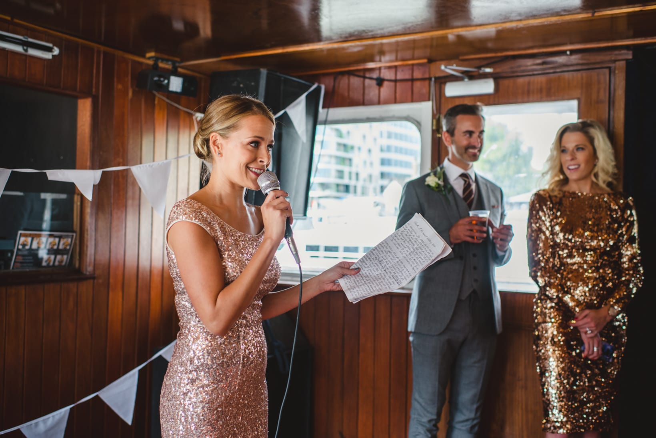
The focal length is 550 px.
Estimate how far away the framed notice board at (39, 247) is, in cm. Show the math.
Edges: (13, 250), (71, 251)
Real span ≈ 31.2 cm
Apparent span = √((71 - 13)² + (251 - 250)²) = 58 px
Distance = focal length · real span / apparent span = 550 · 31.2 / 58 = 295.9 cm
